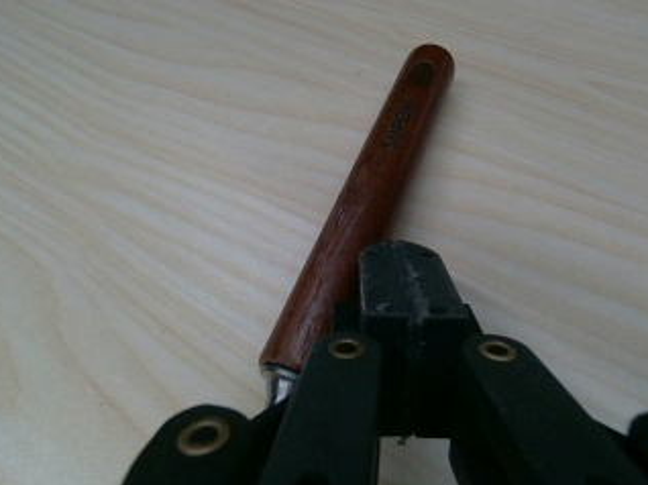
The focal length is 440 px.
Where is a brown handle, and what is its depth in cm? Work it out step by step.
Pixel: (359, 219)
Endpoints: (339, 200), (386, 223)
Apparent size = √((386 − 339)² + (223 − 200)²) = 52 px
True size ≈ 1.3 cm
Distance = focal length × true size / apparent size = 440 × 1.3 / 52 = 11.0 cm
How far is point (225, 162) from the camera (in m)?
0.150
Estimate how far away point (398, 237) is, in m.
0.122
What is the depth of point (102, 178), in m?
0.147
